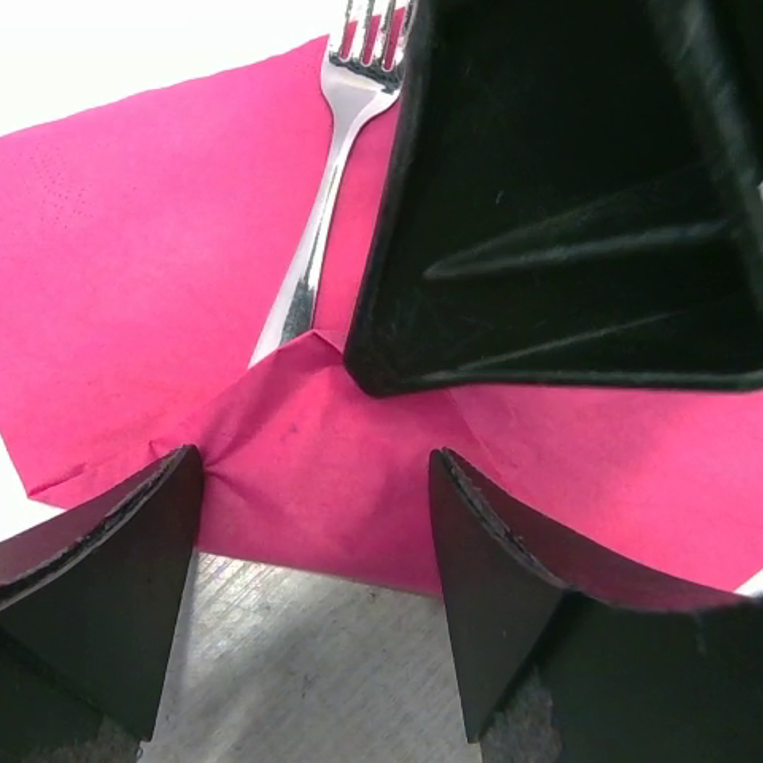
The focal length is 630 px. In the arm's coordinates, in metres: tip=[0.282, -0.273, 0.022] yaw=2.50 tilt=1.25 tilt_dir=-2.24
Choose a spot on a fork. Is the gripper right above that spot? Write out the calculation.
Fork: at (363, 72)
Going straight down, the gripper lands at: (315, 464)
Offset right in the picture ~ 0.011 m
Offset up in the picture ~ 0.123 m
Picture right, in the arm's axes = (cos(yaw), sin(yaw)) = (cos(2.50), sin(2.50)) = (-0.801, 0.598)
Picture up, in the arm's axes = (-sin(yaw), cos(yaw)) = (-0.598, -0.801)
Move = offset right * picture right + offset up * picture up = 0.011 * (-0.801, 0.598) + 0.123 * (-0.598, -0.801) = (-0.082, -0.092) m
Target = tip + move = (0.282, -0.273) + (-0.082, -0.092) = (0.200, -0.365) m
Distance to move = sqrt((-0.082)**2 + (-0.092)**2) = 0.123 m
Lined up (within 0.02 m)? 0.123 >= 0.02, so no
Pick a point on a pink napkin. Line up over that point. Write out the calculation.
Pink napkin: at (108, 245)
Going straight down, the gripper lands at: (315, 464)
Offset right in the picture ~ -0.058 m
Offset up in the picture ~ 0.060 m
Picture right, in the arm's axes = (cos(yaw), sin(yaw)) = (cos(2.50), sin(2.50)) = (-0.801, 0.598)
Picture up, in the arm's axes = (-sin(yaw), cos(yaw)) = (-0.598, -0.801)
Move = offset right * picture right + offset up * picture up = -0.058 * (-0.801, 0.598) + 0.060 * (-0.598, -0.801) = (0.011, -0.083) m
Target = tip + move = (0.282, -0.273) + (0.011, -0.083) = (0.293, -0.356) m
Distance to move = sqrt(0.011**2 + (-0.083)**2) = 0.084 m
Lined up before the move (within 0.02 m)? 0.084 >= 0.02, so no
